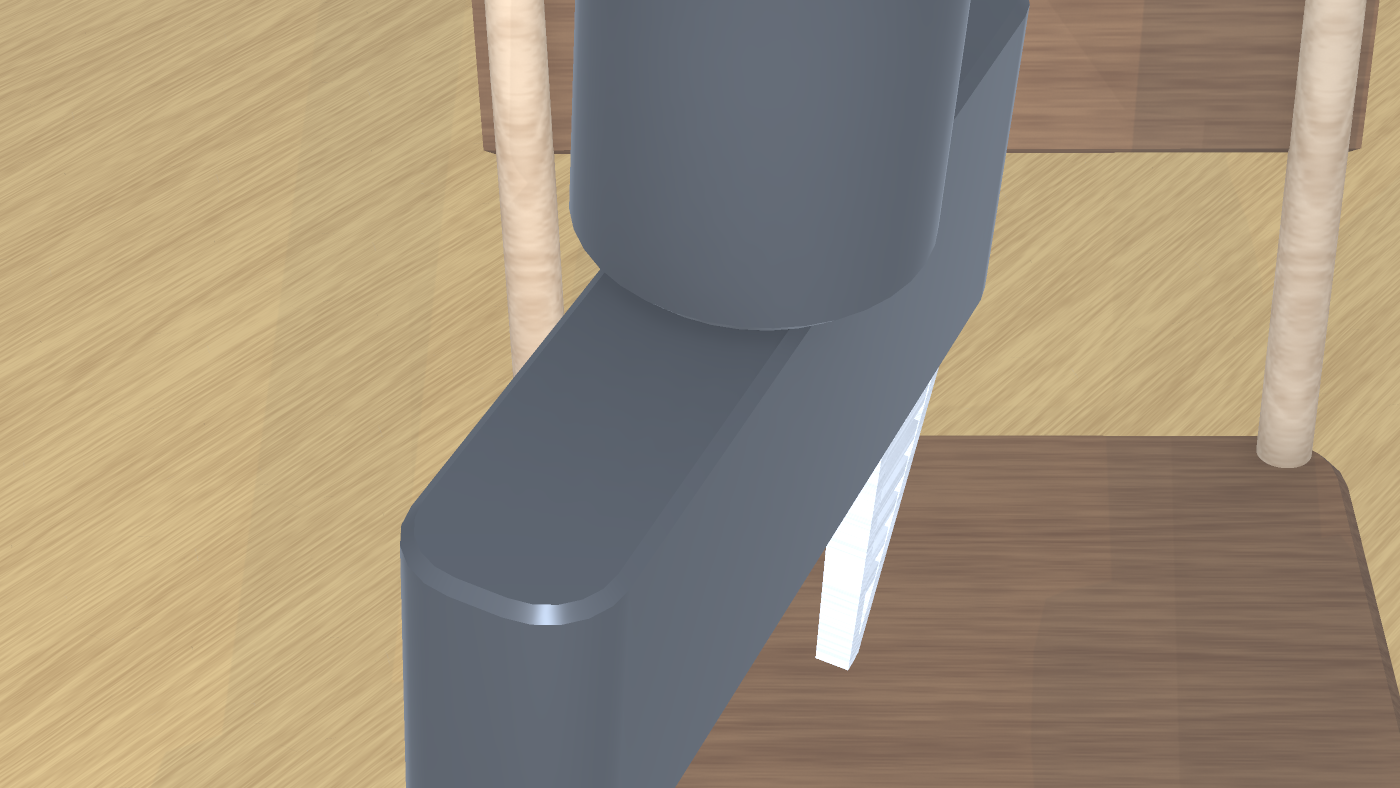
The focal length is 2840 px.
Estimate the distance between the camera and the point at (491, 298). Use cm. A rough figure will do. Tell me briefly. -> Looks like 245cm.
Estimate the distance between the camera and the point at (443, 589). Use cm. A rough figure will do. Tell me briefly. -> Looks like 31cm.
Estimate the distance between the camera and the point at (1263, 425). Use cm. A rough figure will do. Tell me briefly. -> Looks like 144cm.
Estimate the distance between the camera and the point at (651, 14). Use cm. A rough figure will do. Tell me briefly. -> Looks like 32cm.
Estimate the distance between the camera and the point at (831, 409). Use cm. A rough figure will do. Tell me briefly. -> Looks like 37cm.
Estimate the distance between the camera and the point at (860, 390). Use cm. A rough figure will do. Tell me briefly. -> Looks like 38cm.
